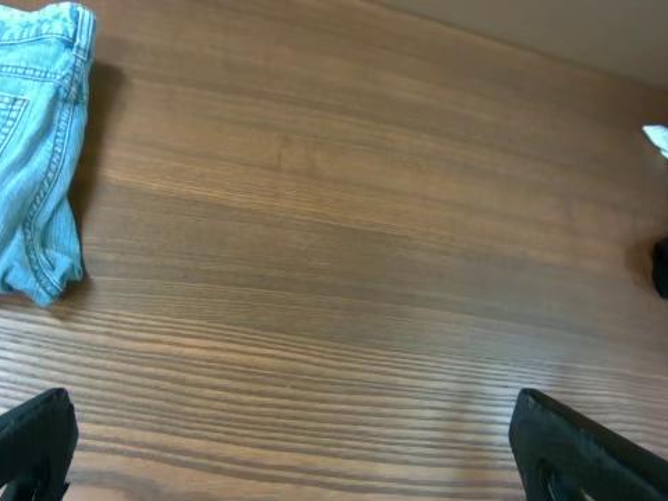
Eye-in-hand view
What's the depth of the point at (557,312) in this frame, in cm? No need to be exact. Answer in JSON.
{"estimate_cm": 51}
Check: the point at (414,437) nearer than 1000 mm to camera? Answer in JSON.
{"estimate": true}
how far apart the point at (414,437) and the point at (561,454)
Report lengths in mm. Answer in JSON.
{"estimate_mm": 335}
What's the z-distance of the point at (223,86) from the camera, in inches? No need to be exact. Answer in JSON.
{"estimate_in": 19}
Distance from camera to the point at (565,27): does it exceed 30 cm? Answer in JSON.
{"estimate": true}
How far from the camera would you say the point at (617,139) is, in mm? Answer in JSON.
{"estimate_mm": 700}
